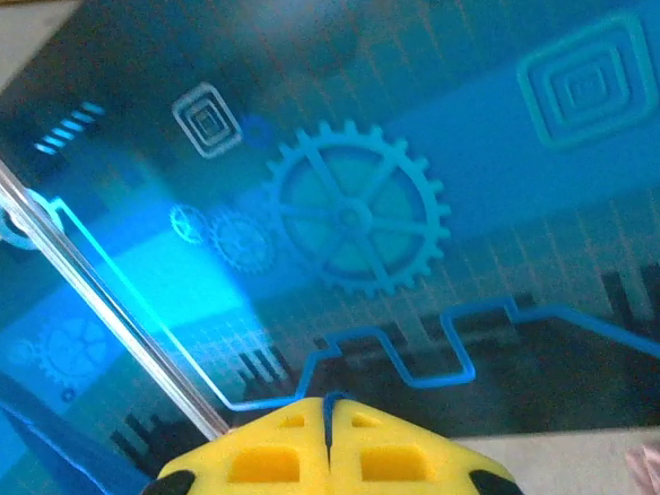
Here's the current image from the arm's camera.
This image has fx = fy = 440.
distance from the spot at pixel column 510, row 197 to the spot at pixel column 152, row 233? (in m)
approx 0.613m
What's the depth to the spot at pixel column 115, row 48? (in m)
It's 0.630m away.
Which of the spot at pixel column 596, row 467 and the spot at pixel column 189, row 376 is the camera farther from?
The spot at pixel column 189, row 376 is further.
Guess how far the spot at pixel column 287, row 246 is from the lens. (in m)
It's roughly 0.725m from the lens.
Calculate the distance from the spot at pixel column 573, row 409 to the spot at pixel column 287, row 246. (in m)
Approximately 0.527m.
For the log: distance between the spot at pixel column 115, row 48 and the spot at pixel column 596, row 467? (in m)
My estimate is 0.942m.
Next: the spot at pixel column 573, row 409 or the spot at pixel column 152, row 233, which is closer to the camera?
The spot at pixel column 573, row 409, I think.
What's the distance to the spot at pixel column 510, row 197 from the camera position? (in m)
It's 0.561m away.
